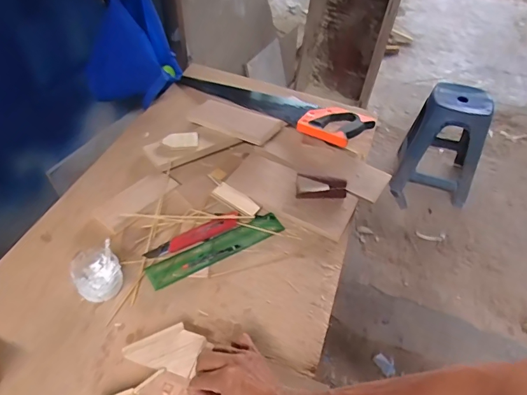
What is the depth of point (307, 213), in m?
0.806
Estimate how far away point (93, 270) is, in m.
0.595
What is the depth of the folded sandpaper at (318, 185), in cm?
80.7
